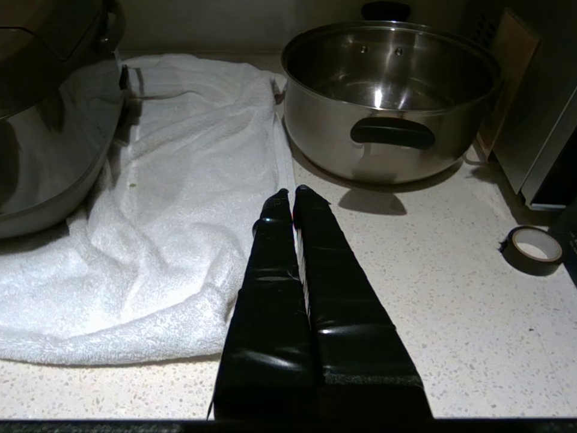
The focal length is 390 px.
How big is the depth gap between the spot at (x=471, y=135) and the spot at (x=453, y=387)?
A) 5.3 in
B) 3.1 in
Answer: A) 5.3 in
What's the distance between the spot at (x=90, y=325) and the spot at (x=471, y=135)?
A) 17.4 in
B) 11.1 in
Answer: A) 17.4 in
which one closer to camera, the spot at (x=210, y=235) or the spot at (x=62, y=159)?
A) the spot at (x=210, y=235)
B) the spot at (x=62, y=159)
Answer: B) the spot at (x=62, y=159)
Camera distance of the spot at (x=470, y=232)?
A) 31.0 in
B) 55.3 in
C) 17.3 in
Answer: C) 17.3 in
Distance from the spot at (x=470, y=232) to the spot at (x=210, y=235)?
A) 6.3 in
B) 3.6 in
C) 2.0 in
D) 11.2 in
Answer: D) 11.2 in
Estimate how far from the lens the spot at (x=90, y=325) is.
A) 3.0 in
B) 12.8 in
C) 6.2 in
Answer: B) 12.8 in
